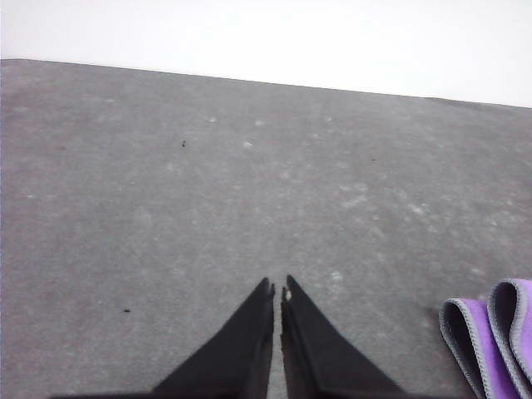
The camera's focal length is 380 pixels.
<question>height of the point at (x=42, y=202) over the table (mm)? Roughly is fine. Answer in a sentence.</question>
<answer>Measured up from the table, the point at (x=42, y=202) is at 0 mm.</answer>
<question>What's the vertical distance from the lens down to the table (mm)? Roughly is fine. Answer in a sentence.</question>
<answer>The camera is 206 mm above the table.</answer>
